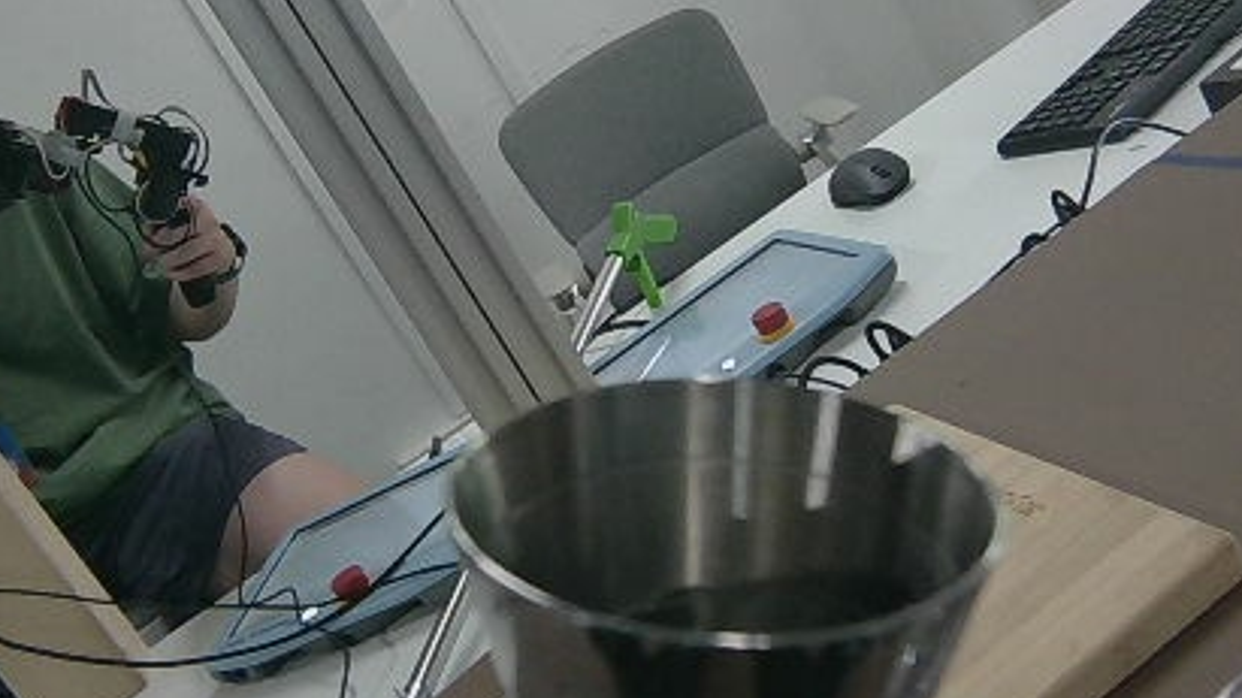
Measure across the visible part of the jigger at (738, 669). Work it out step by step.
Physical span ≈ 5.0 cm
Edge pixels: (497, 669), (941, 669)
Apparent span = 941 - 497 = 444 px
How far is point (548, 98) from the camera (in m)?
2.387
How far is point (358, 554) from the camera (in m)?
1.188
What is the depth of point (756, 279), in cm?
126.9
